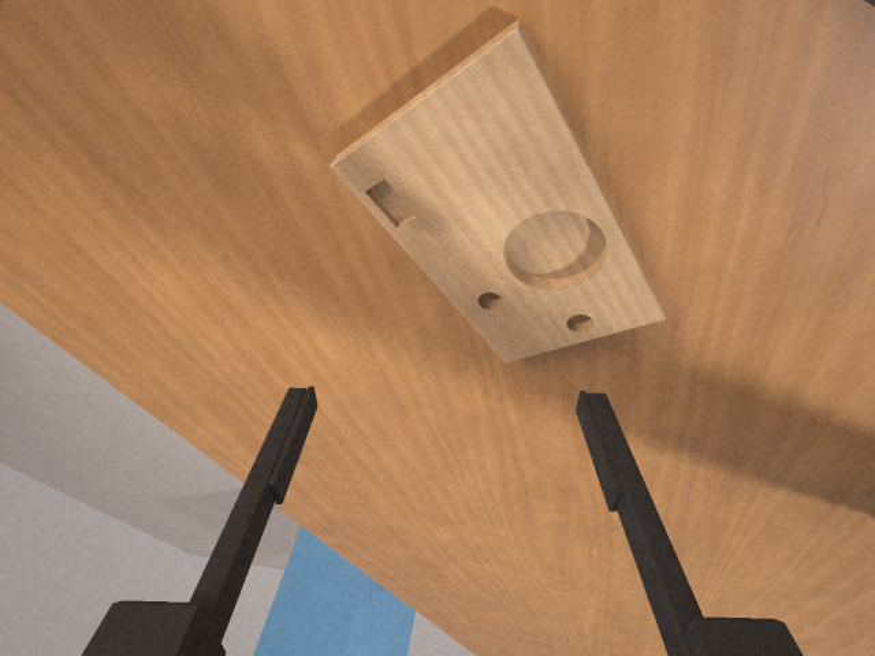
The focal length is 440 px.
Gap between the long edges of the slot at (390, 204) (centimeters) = 1
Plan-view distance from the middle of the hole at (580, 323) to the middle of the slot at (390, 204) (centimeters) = 10
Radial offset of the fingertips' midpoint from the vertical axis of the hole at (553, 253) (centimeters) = 3
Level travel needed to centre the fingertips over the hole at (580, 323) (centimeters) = 6
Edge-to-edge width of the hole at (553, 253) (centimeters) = 4
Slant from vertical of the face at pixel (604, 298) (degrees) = 90
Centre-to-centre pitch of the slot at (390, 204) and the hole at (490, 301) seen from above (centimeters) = 7
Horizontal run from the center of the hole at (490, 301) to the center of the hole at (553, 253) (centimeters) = 4
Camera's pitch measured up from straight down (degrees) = 50
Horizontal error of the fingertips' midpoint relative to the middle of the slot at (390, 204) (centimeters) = 4
